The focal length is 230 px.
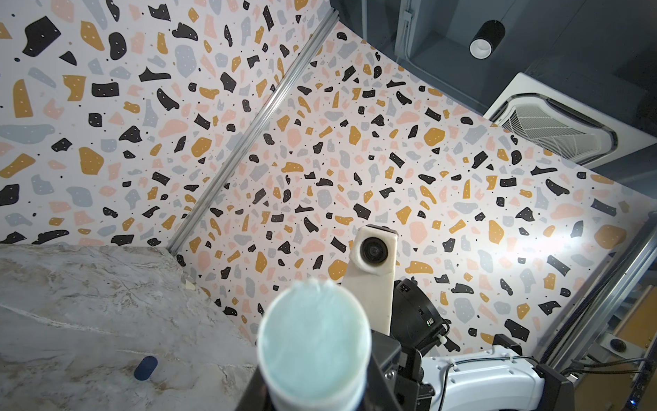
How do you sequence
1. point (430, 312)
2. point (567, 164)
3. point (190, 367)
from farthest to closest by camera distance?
point (567, 164) > point (190, 367) > point (430, 312)

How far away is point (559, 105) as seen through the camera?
6.260 feet

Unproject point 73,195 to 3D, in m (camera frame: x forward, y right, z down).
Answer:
(0.482, -0.543, -0.021)

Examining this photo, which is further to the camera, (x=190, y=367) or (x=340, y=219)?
(x=340, y=219)

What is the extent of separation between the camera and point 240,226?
78.4 centimetres

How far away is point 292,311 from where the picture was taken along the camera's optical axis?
62mm

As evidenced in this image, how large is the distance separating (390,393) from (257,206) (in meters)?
0.769

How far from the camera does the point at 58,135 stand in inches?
16.49

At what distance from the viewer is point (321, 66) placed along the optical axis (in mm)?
834

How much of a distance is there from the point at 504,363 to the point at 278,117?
2.680ft

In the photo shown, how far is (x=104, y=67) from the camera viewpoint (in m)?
0.425

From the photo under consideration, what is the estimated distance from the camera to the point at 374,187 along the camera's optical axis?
0.755 metres

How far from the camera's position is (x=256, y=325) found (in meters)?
0.718

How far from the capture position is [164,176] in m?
0.636

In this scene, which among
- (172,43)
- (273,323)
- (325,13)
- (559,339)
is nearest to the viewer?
(273,323)

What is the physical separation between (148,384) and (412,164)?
796 mm

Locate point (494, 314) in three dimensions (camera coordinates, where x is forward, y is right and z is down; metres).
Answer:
(0.635, 0.447, 0.277)

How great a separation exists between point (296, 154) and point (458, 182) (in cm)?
51.9

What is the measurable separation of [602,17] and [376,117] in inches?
96.22

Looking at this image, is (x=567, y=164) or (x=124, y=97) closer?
(x=124, y=97)

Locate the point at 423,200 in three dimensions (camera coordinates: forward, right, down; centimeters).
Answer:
(73.1, 29.2, -1.1)

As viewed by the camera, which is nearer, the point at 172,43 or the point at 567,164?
the point at 172,43

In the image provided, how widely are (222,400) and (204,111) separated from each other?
25.24 inches
